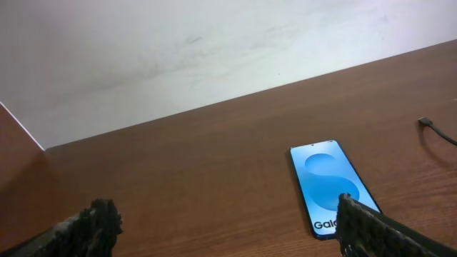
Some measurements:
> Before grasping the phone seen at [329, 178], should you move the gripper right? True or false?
True
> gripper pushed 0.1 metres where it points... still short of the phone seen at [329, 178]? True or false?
True
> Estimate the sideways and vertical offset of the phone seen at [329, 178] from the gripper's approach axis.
Right 0.133 metres and down 0.121 metres
